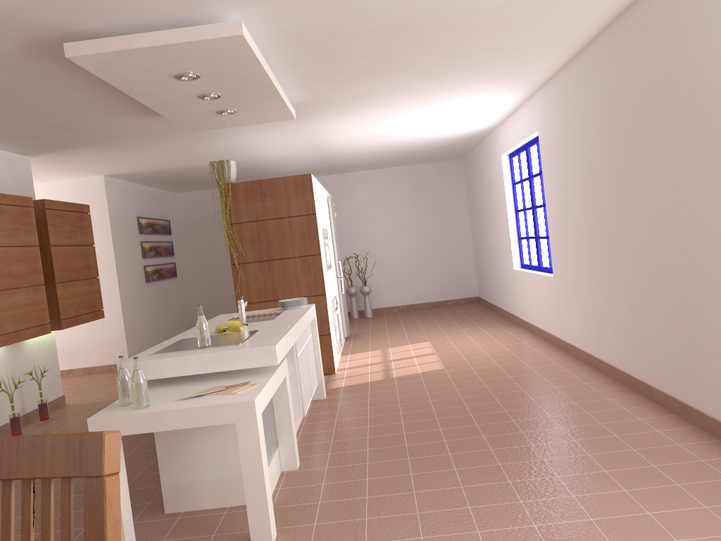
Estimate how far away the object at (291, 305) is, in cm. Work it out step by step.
Edges: (279, 305), (306, 304)
True size ≈ 22.1 cm
Size in pixels = √((306 - 279)² + (305 - 304)²) = 27 px
Focal length ≈ 620 px
Distance from the camera = focal length · true size / size in pixels = 620 · 22.1 / 27 = 507.5 cm
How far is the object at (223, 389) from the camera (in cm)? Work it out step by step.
Edges: (195, 394), (257, 383)
True size ≈ 29.9 cm
Size in pixels = √((257 - 195)² + (394 - 383)²) = 63 px
Distance from the camera = focal length · true size / size in pixels = 620 · 29.9 / 63 = 294.3 cm
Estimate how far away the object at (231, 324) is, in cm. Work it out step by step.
Edges: (216, 330), (246, 323)
True size ≈ 19.5 cm
Size in pixels = √((246 - 216)² + (330 - 323)²) = 31 px
Distance from the camera = focal length · true size / size in pixels = 620 · 19.5 / 31 = 390.0 cm
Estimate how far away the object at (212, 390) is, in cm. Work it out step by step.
Edges: (181, 398), (255, 385)
True size ≈ 35.3 cm
Size in pixels = √((255 - 181)² + (398 - 385)²) = 75 px
Distance from the camera = focal length · true size / size in pixels = 620 · 35.3 / 75 = 291.8 cm
